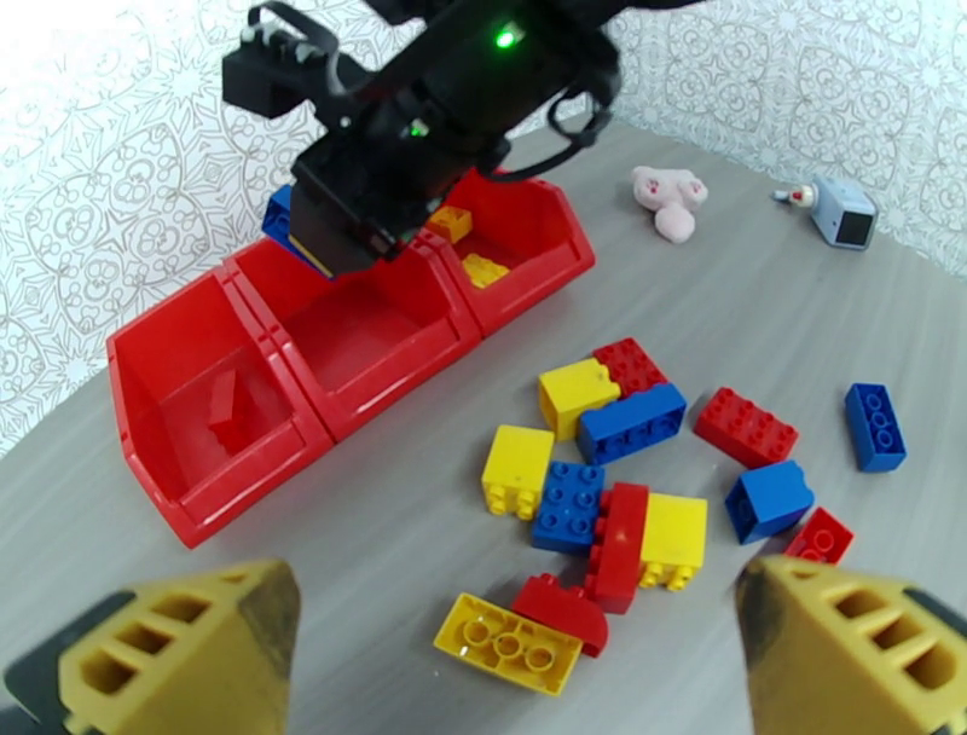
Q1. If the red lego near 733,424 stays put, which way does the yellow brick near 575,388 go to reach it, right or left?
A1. right

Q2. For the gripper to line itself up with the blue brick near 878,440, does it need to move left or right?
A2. right

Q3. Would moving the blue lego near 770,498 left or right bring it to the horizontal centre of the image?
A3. left

